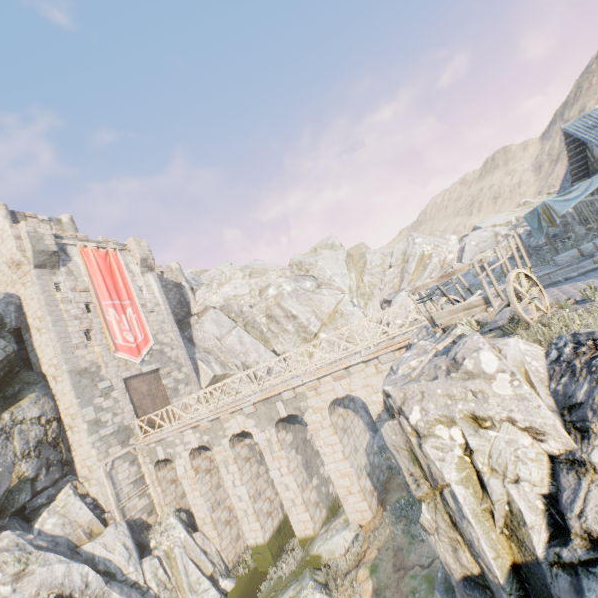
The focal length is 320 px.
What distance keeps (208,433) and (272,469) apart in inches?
158

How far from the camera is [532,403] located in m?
3.51

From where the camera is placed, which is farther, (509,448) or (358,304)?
(358,304)

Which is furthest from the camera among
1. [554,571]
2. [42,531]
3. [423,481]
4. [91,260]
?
[91,260]

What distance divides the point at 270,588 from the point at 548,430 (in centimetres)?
1581

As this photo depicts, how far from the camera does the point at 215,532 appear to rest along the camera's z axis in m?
17.3

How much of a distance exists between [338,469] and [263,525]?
573 centimetres

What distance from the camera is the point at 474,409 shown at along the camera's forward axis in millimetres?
4037

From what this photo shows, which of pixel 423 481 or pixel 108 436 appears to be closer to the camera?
pixel 423 481

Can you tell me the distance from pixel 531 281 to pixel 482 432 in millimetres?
3573

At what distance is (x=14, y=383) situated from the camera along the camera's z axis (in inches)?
677

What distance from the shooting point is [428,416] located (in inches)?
180

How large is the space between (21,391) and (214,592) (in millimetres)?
14420

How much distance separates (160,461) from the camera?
19257 mm

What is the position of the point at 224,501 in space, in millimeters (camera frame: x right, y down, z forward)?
(-4367, 11829, 18568)

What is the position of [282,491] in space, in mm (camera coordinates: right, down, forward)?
(-819, 9359, 15518)

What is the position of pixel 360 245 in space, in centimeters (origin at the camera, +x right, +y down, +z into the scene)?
(852, -742, 4481)

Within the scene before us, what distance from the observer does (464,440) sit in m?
4.11

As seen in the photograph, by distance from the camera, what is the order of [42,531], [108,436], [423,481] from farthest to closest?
1. [108,436]
2. [42,531]
3. [423,481]

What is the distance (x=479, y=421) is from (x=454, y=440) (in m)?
0.41

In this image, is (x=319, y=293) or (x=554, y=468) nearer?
(x=554, y=468)

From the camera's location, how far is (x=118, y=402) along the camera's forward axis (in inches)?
764

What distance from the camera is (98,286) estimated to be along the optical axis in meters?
21.4
